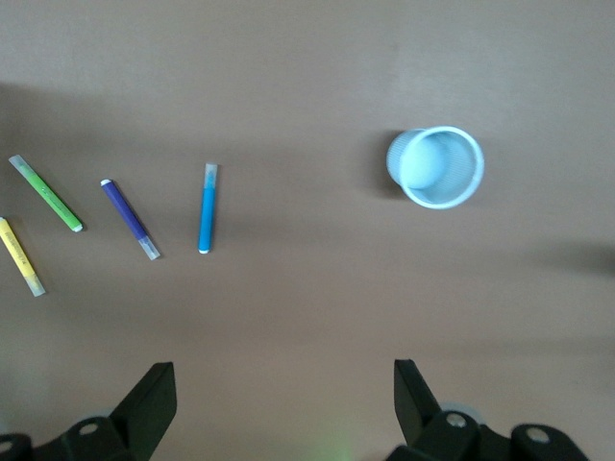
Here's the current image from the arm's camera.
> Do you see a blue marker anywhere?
Yes.
